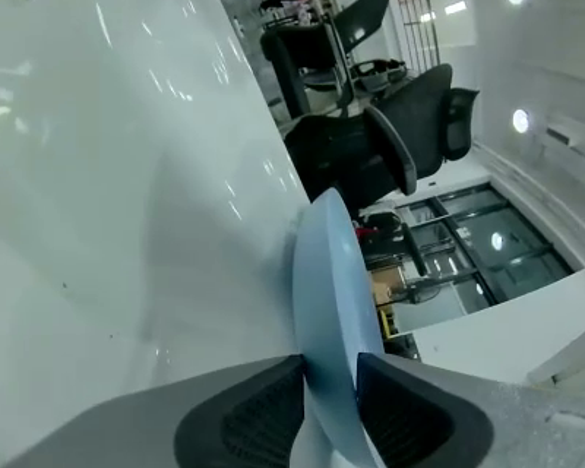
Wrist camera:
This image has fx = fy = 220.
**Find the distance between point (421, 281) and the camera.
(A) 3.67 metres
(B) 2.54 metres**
(A) 3.67 metres

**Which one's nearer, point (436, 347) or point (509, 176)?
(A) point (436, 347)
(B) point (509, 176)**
(A) point (436, 347)

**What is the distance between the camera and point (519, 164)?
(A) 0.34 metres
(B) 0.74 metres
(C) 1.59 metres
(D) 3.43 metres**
(D) 3.43 metres

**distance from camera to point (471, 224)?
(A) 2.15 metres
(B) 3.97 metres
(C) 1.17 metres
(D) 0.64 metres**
(B) 3.97 metres

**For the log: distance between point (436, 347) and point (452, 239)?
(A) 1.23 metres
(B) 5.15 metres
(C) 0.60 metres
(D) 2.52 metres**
(D) 2.52 metres

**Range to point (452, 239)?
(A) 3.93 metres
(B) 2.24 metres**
(A) 3.93 metres

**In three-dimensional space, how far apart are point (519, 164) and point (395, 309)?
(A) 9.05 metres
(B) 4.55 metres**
(B) 4.55 metres

